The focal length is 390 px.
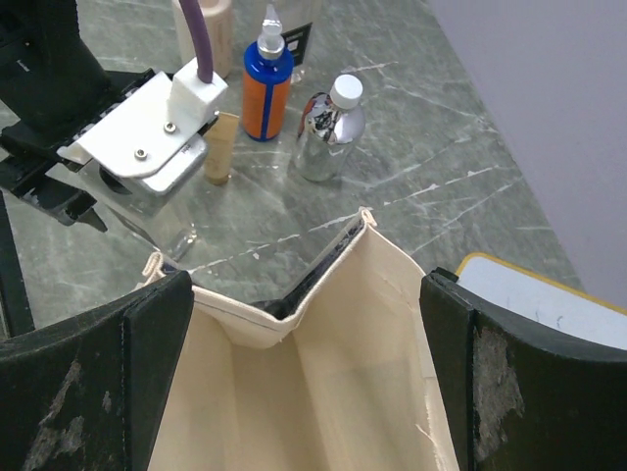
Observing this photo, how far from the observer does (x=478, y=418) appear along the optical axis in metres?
0.099

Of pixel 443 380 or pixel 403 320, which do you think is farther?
pixel 403 320

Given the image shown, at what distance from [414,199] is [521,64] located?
0.257m

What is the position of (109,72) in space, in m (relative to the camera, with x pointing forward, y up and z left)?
(0.247, 0.104, 0.137)

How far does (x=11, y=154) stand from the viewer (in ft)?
0.808

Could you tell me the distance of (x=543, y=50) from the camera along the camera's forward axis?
0.529m

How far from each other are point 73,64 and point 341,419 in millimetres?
362

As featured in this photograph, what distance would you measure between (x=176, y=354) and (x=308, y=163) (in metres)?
0.396

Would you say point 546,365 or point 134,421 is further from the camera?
point 134,421

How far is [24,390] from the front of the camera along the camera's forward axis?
0.203ft

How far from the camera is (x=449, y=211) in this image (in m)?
0.572

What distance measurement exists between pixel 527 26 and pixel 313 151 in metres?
0.365

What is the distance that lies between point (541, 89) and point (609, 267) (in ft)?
0.889

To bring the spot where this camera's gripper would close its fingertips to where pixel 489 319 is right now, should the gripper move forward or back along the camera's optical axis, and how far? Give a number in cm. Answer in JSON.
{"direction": "back", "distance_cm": 5.5}

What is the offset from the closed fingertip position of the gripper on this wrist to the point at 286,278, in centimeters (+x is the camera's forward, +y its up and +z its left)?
(34.3, -4.1, 4.1)

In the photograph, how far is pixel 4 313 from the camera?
420mm

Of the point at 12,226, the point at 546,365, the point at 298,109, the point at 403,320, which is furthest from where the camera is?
the point at 298,109

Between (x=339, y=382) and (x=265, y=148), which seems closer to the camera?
(x=339, y=382)

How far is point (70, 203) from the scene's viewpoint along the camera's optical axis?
21.3 cm

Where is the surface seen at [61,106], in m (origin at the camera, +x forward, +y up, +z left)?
(0.217, 0.072, 0.148)

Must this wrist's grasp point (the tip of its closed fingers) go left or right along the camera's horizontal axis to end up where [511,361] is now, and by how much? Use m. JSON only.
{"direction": "right", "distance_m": 0.044}

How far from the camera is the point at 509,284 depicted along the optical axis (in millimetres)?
486

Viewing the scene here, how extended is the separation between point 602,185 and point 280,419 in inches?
20.15

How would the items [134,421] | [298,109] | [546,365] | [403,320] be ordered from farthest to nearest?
1. [298,109]
2. [403,320]
3. [134,421]
4. [546,365]

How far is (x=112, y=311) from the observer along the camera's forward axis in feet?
0.315

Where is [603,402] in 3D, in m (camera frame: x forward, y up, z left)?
(0.057, -0.025, -0.042)

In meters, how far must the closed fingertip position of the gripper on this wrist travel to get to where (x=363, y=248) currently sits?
0.090
